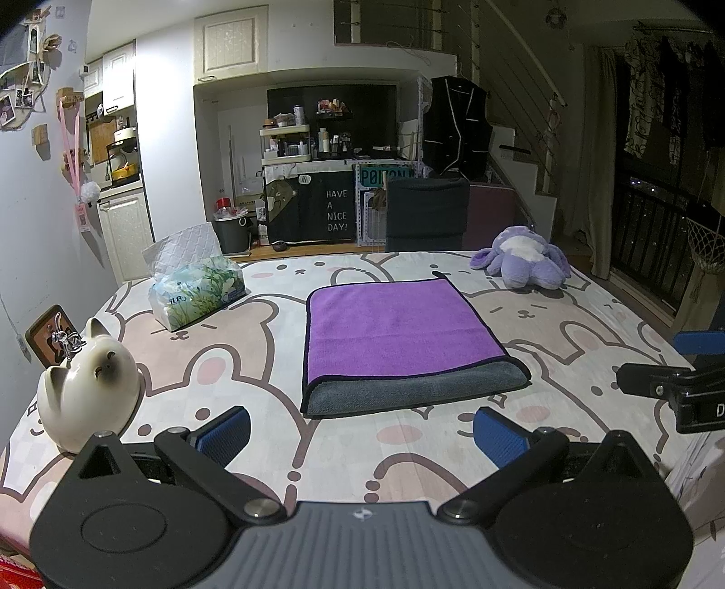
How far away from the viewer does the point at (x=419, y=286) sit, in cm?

I'd estimate 66.1 cm.

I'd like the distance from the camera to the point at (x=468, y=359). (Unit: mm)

The depth is 466 mm.

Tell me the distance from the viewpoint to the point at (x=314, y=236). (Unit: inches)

90.9 in.

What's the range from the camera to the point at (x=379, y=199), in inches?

About 84.0 in.

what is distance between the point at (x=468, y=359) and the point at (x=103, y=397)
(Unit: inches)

It's about 19.2 in.

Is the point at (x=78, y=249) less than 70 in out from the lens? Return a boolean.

True

